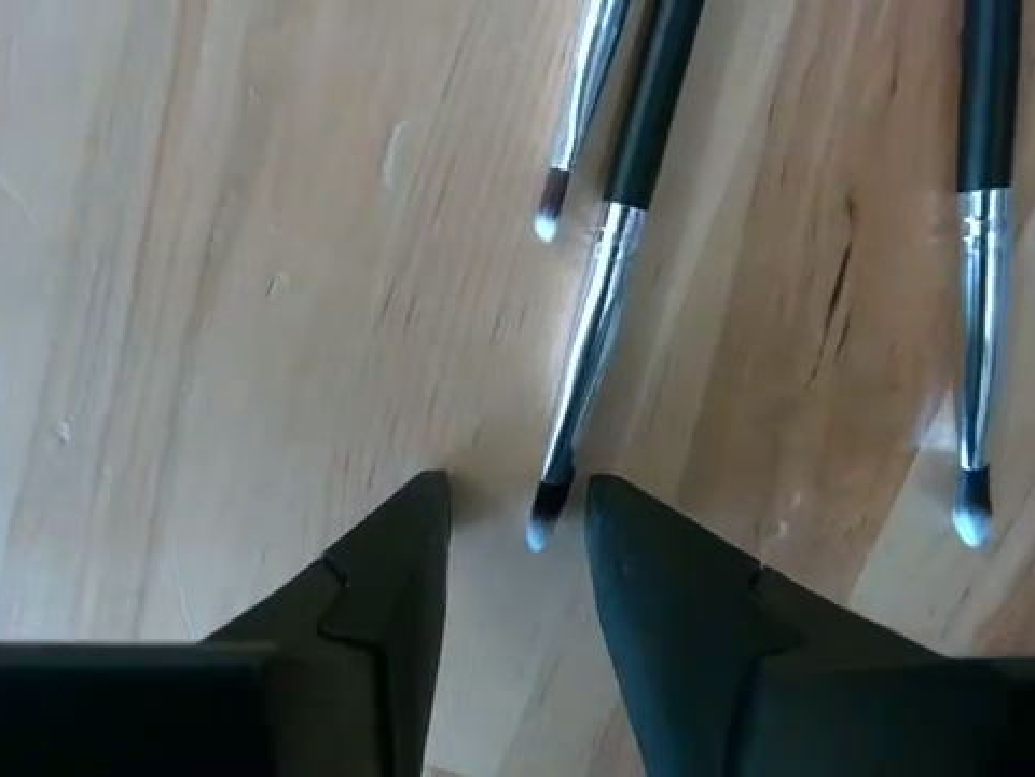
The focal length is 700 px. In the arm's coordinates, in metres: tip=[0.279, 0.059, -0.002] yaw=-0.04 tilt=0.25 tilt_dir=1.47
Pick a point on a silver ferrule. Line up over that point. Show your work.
Silver ferrule: at (988, 219)
Spot straight below the gripper: (523, 515)
Error right in the picture ≈ 0.060 m
Error up in the picture ≈ 0.044 m
Picture right, in the arm's axes = (cos(yaw), sin(yaw)) = (cos(-0.04), sin(-0.04)) = (0.999, -0.040)
Picture up, in the arm's axes = (-sin(yaw), cos(yaw)) = (0.040, 0.999)
Move = error right × picture right + error up × picture up = 0.060 × (0.999, -0.040) + 0.044 × (0.040, 0.999) = (0.062, 0.042) m
Target = tip + move = (0.279, 0.059) + (0.062, 0.042) = (0.341, 0.101) m
Length of the move = √(0.062² + 0.042²) = 0.075 m
Lined up before the move (within 0.02 m)? 0.075 ≥ 0.02, so no
